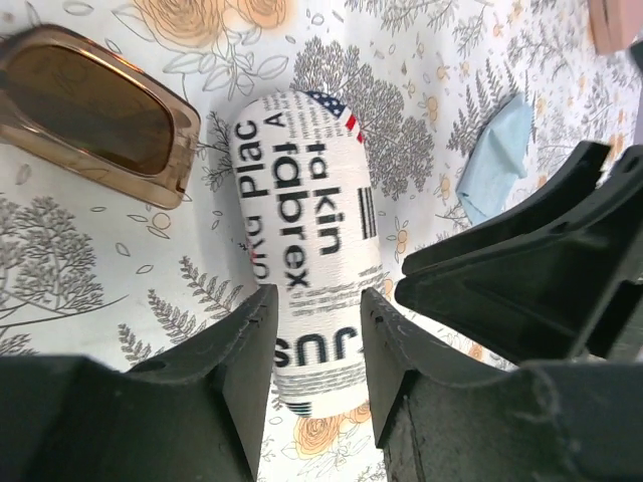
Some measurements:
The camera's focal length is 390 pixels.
<question>Along the viewing direction, how far away is point 355,305?
[A] 67 inches [B] 7 inches [C] 32 inches [D] 15 inches</question>
<answer>[B]</answer>
<question>Checking: how far is point 408,71 from my camera right now?
[A] 6 inches [B] 2 inches [C] 10 inches [D] 3 inches</question>
<answer>[C]</answer>
<question>Determine whether point 525,171 is positioned at a distance of less than 8 inches from the camera.
[A] Yes [B] No</question>
<answer>[B]</answer>
<question>Report the depth value at point 307,85.
[A] 32 inches [B] 16 inches [C] 8 inches [D] 62 inches</question>
<answer>[C]</answer>
<question>What's the distance between point 585,242 and point 525,171?
[A] 10 inches [B] 37 inches [C] 5 inches [D] 20 inches</question>
<answer>[A]</answer>
<question>Compared with point 224,69, is point 585,242 farther from the camera?
[A] Yes [B] No</question>
<answer>[B]</answer>
